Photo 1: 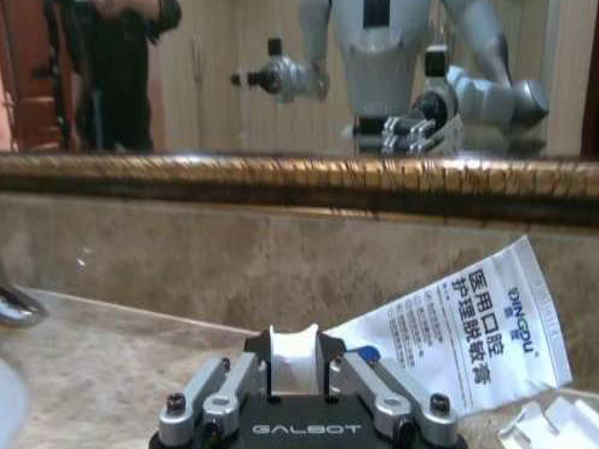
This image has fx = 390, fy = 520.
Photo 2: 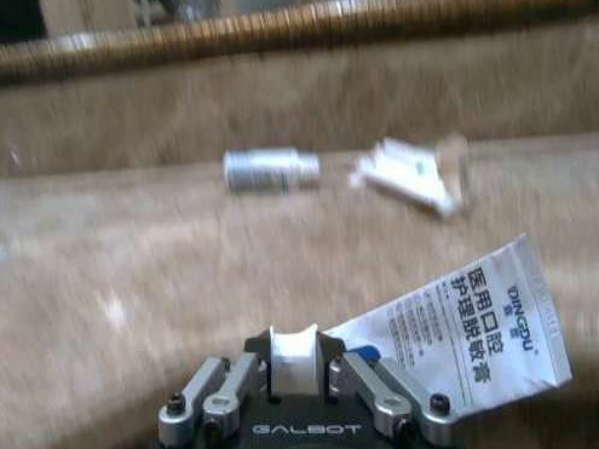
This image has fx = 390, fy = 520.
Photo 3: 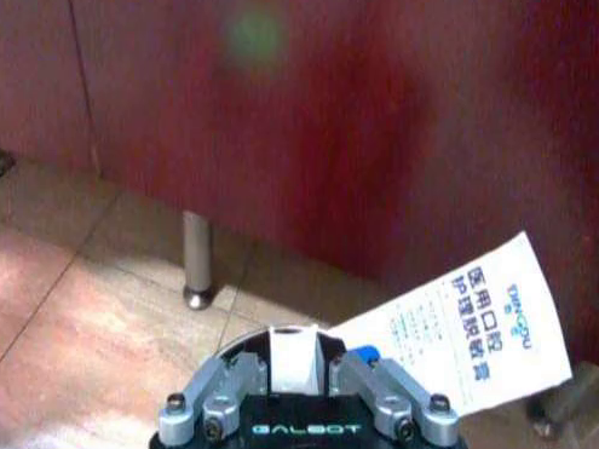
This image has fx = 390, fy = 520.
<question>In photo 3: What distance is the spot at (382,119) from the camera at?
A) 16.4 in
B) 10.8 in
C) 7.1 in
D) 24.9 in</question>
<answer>A</answer>
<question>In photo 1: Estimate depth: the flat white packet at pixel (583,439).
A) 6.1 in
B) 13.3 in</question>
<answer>B</answer>
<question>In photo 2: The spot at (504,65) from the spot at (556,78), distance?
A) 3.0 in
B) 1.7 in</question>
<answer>A</answer>
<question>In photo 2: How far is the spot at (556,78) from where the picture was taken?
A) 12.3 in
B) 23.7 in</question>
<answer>B</answer>
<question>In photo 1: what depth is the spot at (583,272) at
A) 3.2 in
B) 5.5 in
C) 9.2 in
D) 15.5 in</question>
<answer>D</answer>
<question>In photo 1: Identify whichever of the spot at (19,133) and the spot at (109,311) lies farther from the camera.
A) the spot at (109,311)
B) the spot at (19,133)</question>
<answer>B</answer>
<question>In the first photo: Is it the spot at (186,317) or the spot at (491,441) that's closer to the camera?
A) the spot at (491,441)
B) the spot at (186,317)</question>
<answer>A</answer>
